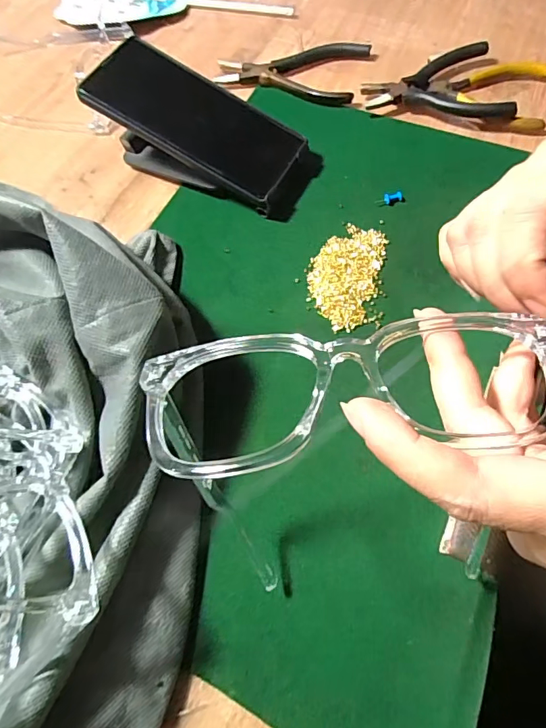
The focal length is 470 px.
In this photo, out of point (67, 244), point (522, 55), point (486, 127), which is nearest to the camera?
point (67, 244)

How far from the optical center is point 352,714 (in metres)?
0.24

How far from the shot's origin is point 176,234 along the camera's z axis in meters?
0.38

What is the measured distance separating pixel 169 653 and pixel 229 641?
0.03m

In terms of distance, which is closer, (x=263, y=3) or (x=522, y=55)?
(x=522, y=55)

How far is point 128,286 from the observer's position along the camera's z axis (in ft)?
0.84

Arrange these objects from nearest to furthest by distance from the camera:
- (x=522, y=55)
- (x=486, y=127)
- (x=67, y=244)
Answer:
(x=67, y=244) < (x=486, y=127) < (x=522, y=55)

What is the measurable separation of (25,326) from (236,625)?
0.19 m

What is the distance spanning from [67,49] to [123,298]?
1.321 feet

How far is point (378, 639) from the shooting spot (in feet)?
0.83

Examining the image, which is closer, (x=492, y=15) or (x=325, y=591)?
(x=325, y=591)

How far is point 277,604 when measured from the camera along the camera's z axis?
0.883ft

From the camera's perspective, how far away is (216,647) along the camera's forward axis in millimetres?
268

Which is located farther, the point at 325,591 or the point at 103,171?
the point at 103,171

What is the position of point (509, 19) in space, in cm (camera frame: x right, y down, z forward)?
(24.4, -35.7, 41.4)

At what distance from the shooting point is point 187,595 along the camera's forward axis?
27.1cm

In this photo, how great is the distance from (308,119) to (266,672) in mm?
405

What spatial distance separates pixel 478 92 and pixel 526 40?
0.10 meters

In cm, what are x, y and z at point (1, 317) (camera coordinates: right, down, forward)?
(-13.2, -2.7, 25.3)

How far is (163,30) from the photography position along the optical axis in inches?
18.77

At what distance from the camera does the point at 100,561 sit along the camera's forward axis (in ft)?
0.83

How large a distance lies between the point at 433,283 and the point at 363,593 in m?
0.20

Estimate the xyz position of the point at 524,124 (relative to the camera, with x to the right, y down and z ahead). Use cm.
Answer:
(21.4, -20.5, 34.8)
